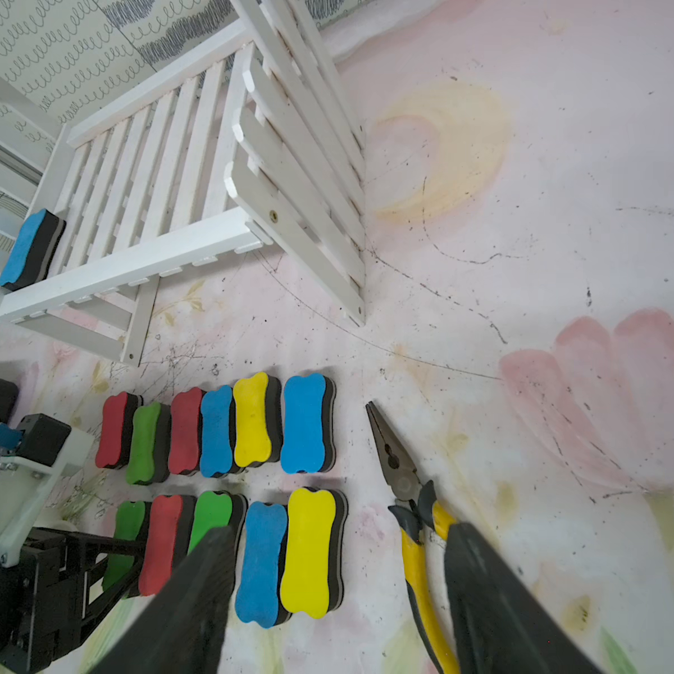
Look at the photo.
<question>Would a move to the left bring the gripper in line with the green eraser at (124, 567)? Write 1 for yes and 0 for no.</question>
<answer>1</answer>
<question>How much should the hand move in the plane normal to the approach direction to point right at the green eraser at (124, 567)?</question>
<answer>18.0 centimeters to the left and 22.3 centimeters down</answer>
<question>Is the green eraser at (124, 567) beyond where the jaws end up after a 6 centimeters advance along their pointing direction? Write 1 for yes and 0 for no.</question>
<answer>1</answer>
